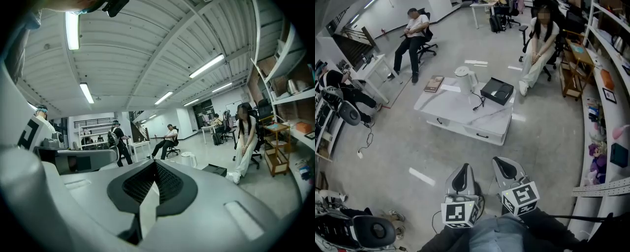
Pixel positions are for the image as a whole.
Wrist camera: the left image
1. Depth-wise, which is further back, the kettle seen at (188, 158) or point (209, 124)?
Point (209, 124).
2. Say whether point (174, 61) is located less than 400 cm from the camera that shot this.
Yes.
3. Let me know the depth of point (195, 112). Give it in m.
About 5.438 m.
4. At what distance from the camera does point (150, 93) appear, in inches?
It's roughly 135.0 in from the lens.
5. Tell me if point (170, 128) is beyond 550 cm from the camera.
No.
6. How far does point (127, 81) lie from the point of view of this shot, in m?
2.247 m from the camera.
